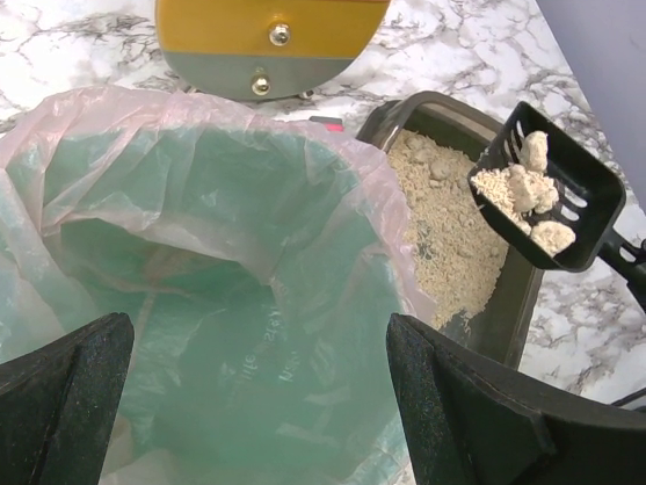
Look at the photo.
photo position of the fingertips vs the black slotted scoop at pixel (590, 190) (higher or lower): Lower.
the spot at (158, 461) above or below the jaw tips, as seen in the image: Below.
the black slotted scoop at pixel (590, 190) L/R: Right.
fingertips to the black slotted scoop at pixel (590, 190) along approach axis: 20 centimeters.
